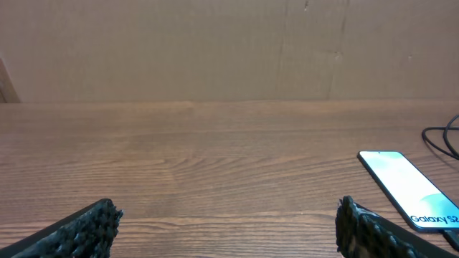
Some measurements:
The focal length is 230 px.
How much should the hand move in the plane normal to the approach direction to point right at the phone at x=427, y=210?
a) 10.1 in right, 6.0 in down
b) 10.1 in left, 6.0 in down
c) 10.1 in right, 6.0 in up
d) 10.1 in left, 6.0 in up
a
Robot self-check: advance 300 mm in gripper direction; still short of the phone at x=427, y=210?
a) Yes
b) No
b
